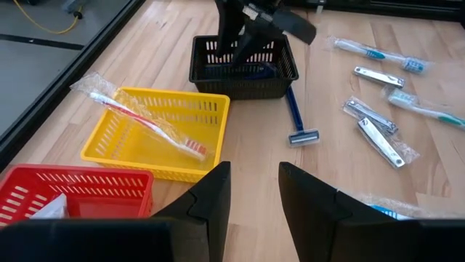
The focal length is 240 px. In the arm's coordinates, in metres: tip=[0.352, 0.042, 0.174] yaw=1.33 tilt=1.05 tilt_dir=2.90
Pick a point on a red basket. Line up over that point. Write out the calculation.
Red basket: pixel (109, 193)
Spot straight below the gripper: (245, 260)
Offset right in the picture ≈ -0.156 m
Offset up in the picture ≈ 0.066 m
Picture right, in the arm's axes = (cos(yaw), sin(yaw)) = (cos(1.33), sin(1.33)) = (0.238, 0.971)
Picture up, in the arm's axes = (-sin(yaw), cos(yaw)) = (-0.971, 0.238)
Move = offset right * picture right + offset up * picture up = -0.156 * (0.238, 0.971) + 0.066 * (-0.971, 0.238) = (-0.101, -0.136) m
New position = tip + move = (0.352, 0.042) + (-0.101, -0.136) = (0.251, -0.094) m
Distance to move = sqrt((-0.101)^2 + (-0.136)^2) = 0.169 m
Already lined up (within 0.02 m)? 0.169 >= 0.02, so no
